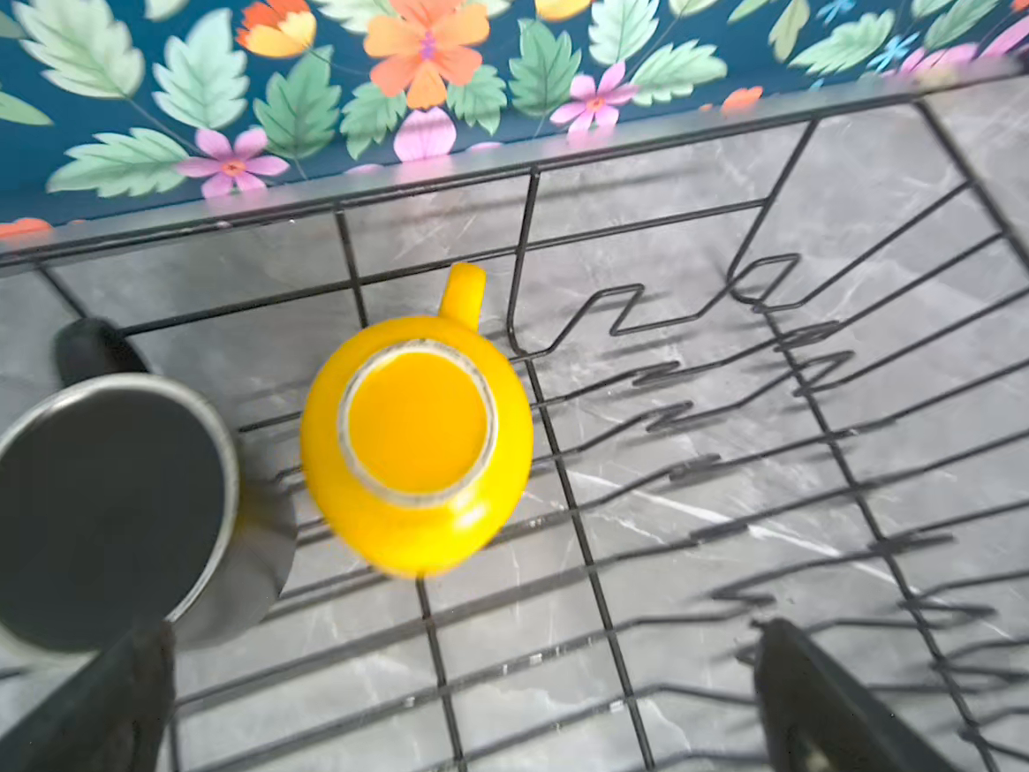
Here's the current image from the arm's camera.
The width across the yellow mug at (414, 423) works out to 7.5 cm.
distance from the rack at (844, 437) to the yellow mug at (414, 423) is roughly 27.6 cm
